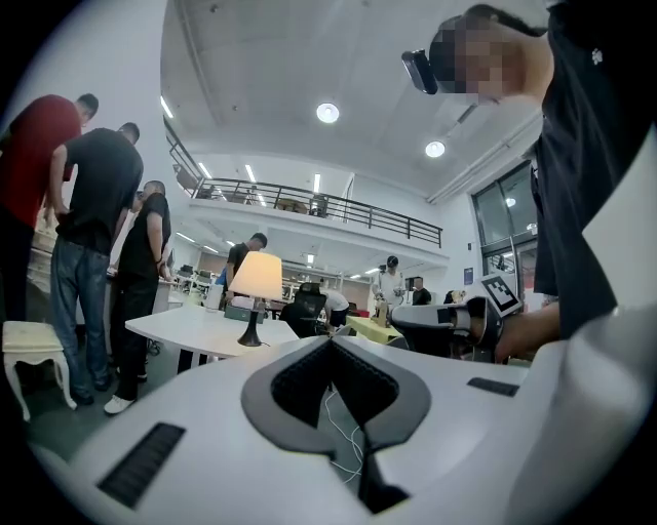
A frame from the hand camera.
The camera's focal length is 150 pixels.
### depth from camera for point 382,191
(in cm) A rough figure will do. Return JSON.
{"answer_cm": 447}

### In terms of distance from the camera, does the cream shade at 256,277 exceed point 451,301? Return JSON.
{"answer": false}

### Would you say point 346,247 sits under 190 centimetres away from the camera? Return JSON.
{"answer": false}

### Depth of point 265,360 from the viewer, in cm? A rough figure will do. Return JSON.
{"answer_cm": 7}

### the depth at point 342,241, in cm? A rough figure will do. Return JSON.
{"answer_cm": 379}

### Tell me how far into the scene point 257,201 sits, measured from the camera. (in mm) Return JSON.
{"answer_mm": 3803}

